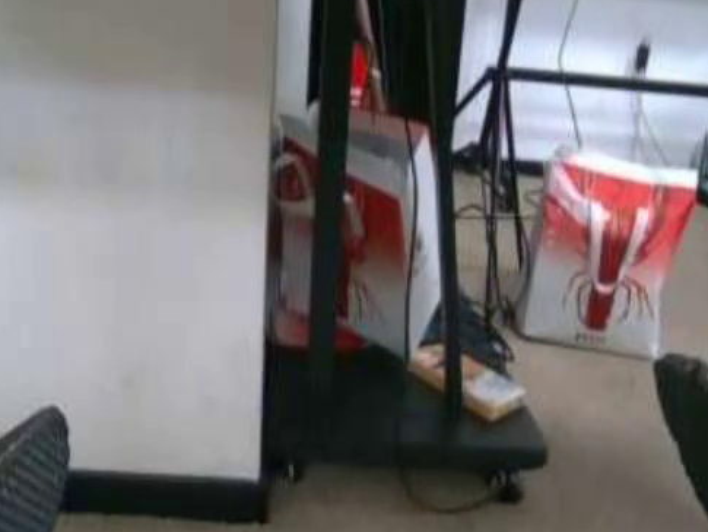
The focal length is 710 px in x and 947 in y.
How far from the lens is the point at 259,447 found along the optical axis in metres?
0.936

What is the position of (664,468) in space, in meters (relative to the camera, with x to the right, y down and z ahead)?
(0.518, 0.255, 1.197)

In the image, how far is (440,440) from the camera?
104.0 cm

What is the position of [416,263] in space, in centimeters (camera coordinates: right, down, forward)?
(9.4, 0.0, 106.2)

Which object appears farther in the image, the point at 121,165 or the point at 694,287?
the point at 694,287

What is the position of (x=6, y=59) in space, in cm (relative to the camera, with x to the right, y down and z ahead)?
(-39.2, -17.5, 78.7)

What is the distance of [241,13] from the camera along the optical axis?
0.804 meters

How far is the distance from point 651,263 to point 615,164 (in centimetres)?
17.3

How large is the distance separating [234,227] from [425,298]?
34.9 centimetres

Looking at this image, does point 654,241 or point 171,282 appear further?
point 654,241

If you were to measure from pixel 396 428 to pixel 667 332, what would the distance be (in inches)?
38.26

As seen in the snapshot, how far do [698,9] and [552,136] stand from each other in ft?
2.236

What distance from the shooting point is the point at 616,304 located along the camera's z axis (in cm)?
153.6

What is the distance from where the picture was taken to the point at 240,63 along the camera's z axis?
816 mm

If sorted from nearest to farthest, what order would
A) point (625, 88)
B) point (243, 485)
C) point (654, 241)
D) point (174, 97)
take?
point (174, 97) < point (243, 485) < point (654, 241) < point (625, 88)

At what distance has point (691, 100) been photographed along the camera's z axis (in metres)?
3.033

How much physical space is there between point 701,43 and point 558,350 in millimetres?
1953

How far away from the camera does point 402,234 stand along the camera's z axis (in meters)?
1.047

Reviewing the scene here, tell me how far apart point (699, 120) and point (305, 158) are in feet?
8.186

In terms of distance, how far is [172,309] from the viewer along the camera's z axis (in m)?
0.876

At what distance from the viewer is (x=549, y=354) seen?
1543mm

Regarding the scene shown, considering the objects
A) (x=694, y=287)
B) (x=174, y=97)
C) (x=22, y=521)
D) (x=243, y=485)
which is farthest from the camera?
(x=694, y=287)

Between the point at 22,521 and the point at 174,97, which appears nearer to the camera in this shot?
the point at 22,521
